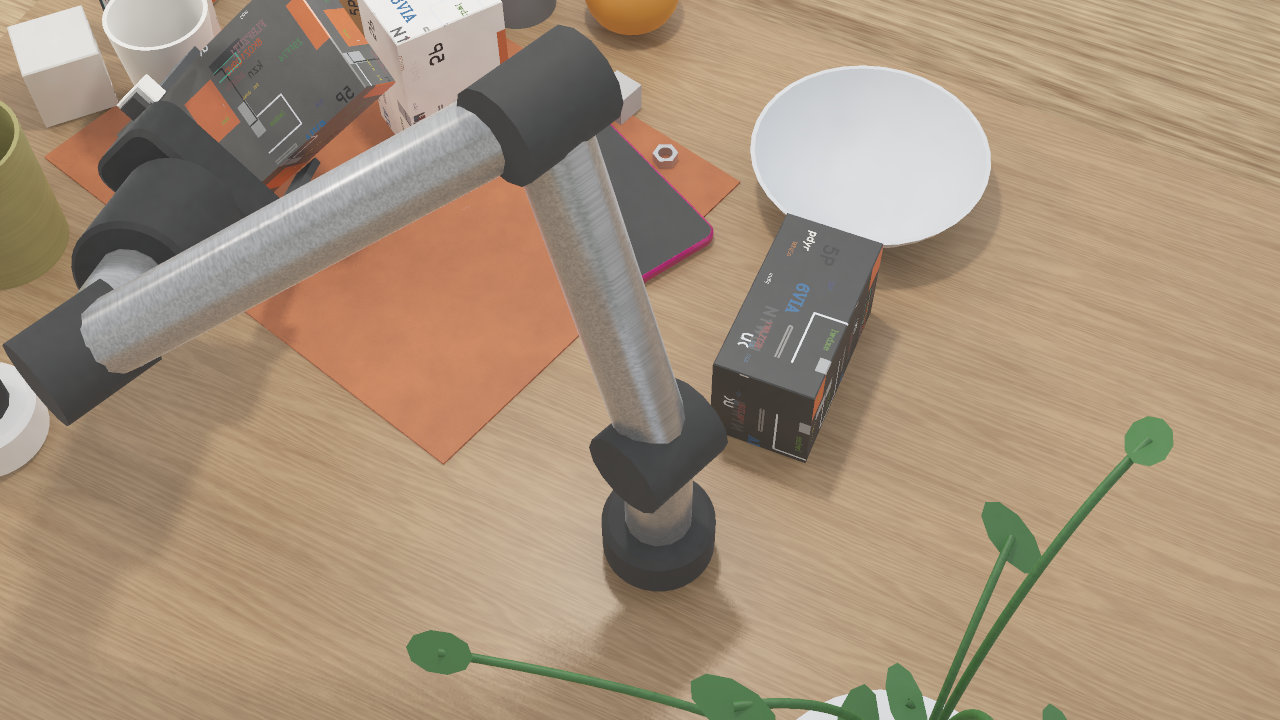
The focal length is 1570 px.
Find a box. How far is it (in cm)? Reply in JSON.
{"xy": [432, 51], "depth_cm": 105.4}
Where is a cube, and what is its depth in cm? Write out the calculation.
Pixel: (62, 66)
Edges: (46, 16), (79, 116)
Size in pixels = √((79 − 46)² + (116 − 16)²) = 105 px
Physical size ≈ 7.5 cm
Distance from the camera = focal length × physical size / size in pixels = 1570 × 7.5 / 105 = 112.1 cm
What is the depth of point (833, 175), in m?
1.126
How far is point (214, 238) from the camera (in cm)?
75.9
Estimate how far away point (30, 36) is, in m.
1.139
